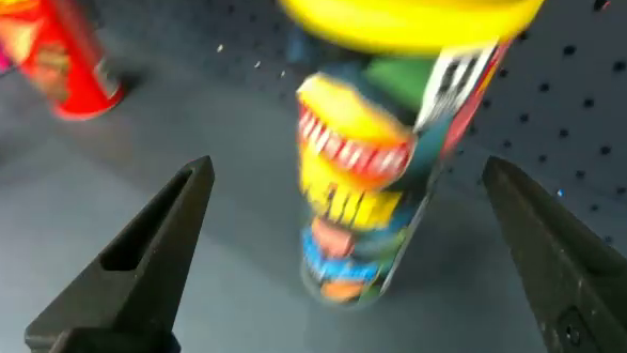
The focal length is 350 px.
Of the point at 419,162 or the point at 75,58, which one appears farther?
the point at 75,58

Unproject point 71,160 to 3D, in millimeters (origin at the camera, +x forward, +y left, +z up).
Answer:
(315, 213, 13)

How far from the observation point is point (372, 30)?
0.244ft

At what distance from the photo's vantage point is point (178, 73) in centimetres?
39.6

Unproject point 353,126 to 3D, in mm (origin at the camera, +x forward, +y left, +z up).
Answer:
(99, -11, 14)

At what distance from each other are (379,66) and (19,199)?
0.329 meters

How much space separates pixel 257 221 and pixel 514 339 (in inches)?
7.80

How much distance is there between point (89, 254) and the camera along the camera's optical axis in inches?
10.25

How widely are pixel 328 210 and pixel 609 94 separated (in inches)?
7.64

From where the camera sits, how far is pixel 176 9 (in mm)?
373

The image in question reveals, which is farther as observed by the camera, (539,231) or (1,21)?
(1,21)

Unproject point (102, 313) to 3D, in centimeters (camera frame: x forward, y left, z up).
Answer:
(6.8, 4.0, -2.6)

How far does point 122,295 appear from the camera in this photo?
2.81 inches

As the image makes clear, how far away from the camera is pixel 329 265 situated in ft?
0.605

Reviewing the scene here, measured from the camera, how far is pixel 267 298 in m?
0.242

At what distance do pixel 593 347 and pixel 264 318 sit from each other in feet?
0.641

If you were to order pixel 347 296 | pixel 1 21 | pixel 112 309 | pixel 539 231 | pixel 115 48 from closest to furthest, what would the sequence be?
pixel 112 309, pixel 539 231, pixel 347 296, pixel 1 21, pixel 115 48

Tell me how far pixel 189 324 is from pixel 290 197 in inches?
4.73

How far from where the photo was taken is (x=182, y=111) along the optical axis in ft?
1.175

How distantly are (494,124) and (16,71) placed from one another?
1.560 ft

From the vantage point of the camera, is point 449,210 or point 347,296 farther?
point 449,210

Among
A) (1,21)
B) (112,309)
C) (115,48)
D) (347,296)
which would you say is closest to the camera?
(112,309)

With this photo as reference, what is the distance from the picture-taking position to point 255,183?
0.999 ft
